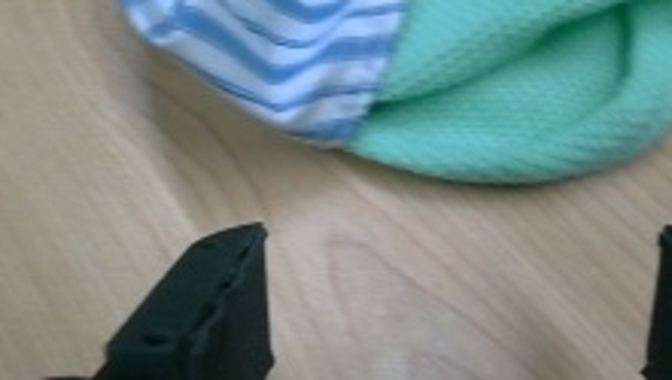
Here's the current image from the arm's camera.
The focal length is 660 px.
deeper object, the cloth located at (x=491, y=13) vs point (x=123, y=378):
The cloth located at (x=491, y=13)
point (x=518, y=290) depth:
13.0 cm
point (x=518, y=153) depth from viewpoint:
13.5 cm
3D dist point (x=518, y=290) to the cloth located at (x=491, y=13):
5.9 cm
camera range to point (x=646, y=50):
14.4 cm
